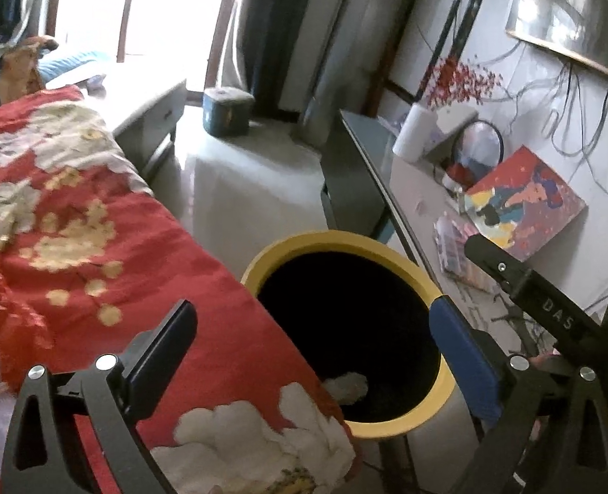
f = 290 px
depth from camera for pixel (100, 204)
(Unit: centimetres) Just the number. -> 21.6
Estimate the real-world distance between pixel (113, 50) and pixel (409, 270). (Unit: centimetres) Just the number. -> 252.3
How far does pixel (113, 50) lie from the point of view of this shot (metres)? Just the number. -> 1.478
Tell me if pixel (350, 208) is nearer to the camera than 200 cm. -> Yep
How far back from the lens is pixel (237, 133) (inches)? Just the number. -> 64.1
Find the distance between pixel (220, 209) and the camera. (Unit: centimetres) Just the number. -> 115.7
